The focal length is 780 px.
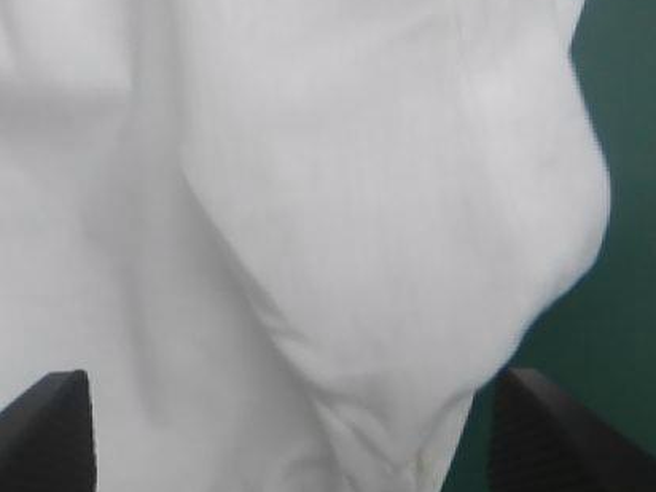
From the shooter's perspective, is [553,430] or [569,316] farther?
[569,316]

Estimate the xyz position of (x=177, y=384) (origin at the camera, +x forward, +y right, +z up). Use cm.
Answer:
(20.3, -3.9, -3.6)

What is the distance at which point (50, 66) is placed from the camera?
18.5 centimetres

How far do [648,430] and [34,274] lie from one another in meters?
0.15

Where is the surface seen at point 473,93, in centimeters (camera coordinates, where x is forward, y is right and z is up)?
(17.6, 3.2, 3.4)

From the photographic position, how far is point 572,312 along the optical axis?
0.19 m

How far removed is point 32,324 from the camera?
0.21 metres

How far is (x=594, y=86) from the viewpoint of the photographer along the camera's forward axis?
0.17m

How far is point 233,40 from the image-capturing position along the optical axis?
6.68 inches

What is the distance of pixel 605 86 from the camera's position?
17.2cm

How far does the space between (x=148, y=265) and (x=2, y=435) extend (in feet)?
0.34

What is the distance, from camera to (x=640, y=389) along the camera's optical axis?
0.614 ft

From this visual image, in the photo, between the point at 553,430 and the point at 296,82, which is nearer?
the point at 553,430

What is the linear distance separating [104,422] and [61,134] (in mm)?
77

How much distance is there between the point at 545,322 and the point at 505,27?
0.222ft

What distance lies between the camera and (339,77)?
17.3 centimetres

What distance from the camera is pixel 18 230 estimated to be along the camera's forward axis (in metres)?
0.20

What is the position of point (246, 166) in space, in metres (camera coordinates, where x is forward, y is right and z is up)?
(0.175, -0.018, 0.018)

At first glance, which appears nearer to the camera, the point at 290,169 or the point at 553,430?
the point at 553,430
